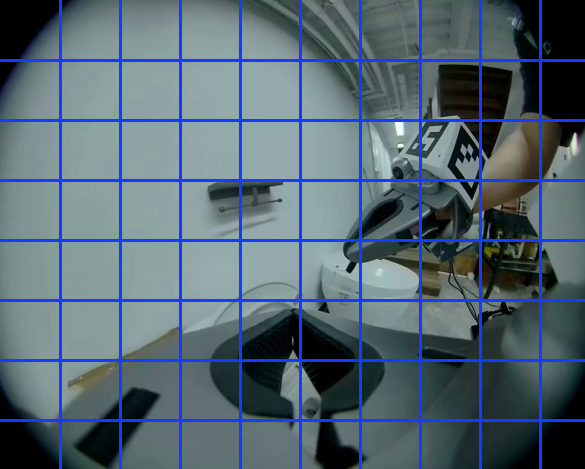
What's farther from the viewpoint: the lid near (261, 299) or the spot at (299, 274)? the spot at (299, 274)
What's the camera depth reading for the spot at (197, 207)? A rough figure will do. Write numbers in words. four hundred forty millimetres
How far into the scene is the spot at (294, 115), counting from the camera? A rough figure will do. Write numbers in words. seven hundred forty-seven millimetres
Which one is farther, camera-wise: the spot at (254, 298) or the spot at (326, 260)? the spot at (326, 260)
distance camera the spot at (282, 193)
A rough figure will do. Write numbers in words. seven hundred thirty-four millimetres
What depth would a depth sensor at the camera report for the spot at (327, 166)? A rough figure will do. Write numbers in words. one thousand seventy-two millimetres
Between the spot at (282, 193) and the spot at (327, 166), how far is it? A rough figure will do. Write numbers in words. five hundred eighty-five millimetres
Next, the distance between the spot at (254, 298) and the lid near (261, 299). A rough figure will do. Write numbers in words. twenty-two millimetres
